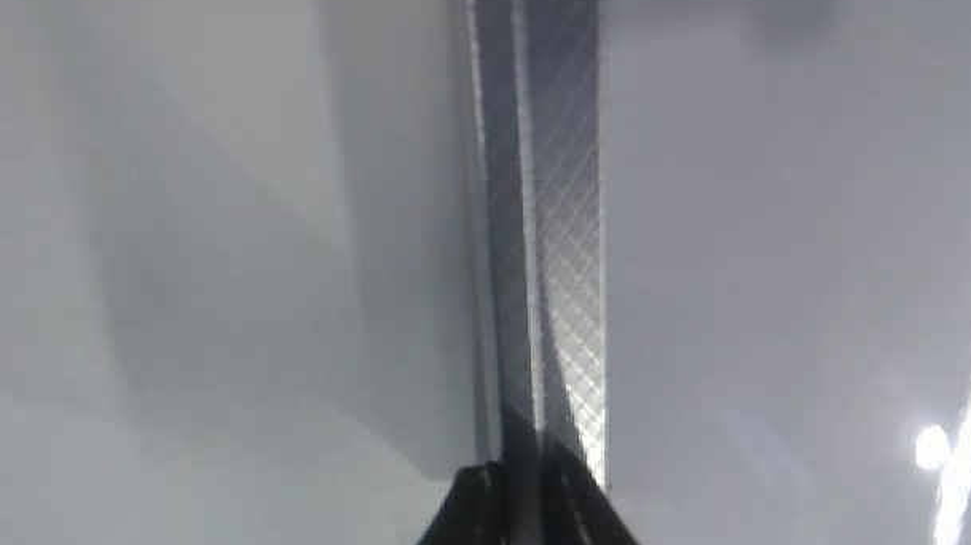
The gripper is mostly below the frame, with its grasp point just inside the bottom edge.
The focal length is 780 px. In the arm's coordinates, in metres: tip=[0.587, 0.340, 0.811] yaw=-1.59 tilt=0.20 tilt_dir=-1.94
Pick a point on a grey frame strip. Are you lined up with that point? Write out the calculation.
Grey frame strip: pixel (552, 201)
Spot straight below the gripper: (516, 495)
Error right in the picture ≈ 0.005 m
Error up in the picture ≈ 0.049 m
Picture right, in the arm's axes = (cos(yaw), sin(yaw)) = (cos(-1.59), sin(-1.59)) = (-0.019, -1.000)
Picture up, in the arm's axes = (-sin(yaw), cos(yaw)) = (1.000, -0.019)
Move = error right × picture right + error up × picture up = 0.005 × (-0.019, -1.000) + 0.049 × (1.000, -0.019) = (0.049, -0.006) m
New position = tip + move = (0.587, 0.340) + (0.049, -0.006) = (0.636, 0.334) m
Length of the move = √(0.049² + (-0.006)²) = 0.049 m
Lined up (within 0.02 m)? 0.049 ≥ 0.02, so no
